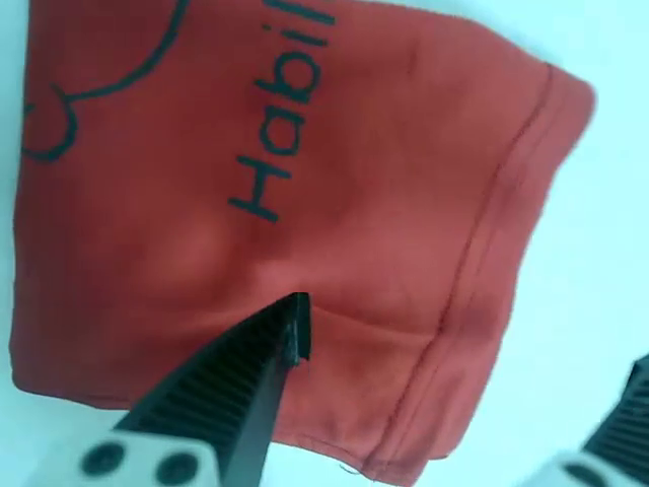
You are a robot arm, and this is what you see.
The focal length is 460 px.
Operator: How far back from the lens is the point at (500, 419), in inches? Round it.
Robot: 8 inches.
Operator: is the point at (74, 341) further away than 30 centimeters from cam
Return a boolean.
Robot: False
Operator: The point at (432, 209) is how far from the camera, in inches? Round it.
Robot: 6 inches.
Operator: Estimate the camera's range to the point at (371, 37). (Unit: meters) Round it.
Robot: 0.13 meters.
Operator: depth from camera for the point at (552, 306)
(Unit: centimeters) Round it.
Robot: 17 centimeters.
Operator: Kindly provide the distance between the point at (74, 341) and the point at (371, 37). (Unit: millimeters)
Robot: 143 millimeters.
